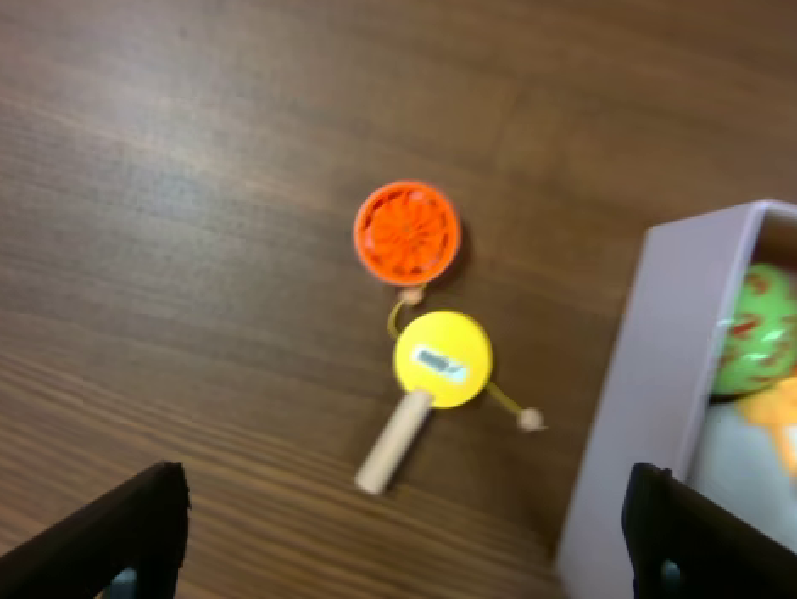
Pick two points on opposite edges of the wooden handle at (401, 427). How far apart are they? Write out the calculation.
Physical span ≈ 5.8 cm
Opposite edges: (365, 491), (423, 391)
Span in the image = √((423 − 365)² + (491 − 391)²) = 116 px
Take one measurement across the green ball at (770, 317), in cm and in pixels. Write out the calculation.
Physical span ≈ 5.4 cm
Opposite edges: (752, 391), (782, 272)
Span in the image = √((782 − 752)² + (391 − 272)²) = 123 px
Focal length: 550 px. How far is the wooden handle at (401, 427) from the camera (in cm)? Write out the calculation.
Depth = focal length × physical span / span in the image = 550 × 5.8 / 116 = 27.5 cm
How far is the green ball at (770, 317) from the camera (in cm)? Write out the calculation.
Depth = focal length × physical span / span in the image = 550 × 5.4 / 123 = 24.1 cm
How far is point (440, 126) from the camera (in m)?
0.297
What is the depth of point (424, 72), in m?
0.298
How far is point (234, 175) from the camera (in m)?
0.295
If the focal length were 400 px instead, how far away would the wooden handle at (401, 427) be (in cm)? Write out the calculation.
Depth = focal length × physical span / span in the image = 400 × 5.8 / 116 = 20.0 cm
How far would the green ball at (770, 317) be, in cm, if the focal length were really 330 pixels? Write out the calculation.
Depth = focal length × physical span / span in the image = 330 × 5.4 / 123 = 14.5 cm
